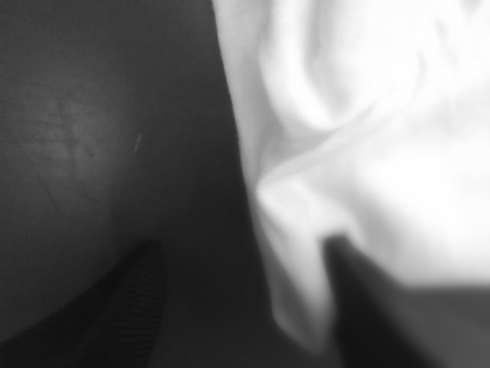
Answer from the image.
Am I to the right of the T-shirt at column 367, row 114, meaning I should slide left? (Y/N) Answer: N
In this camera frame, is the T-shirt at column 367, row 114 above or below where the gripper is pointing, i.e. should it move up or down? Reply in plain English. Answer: Needs to go up.
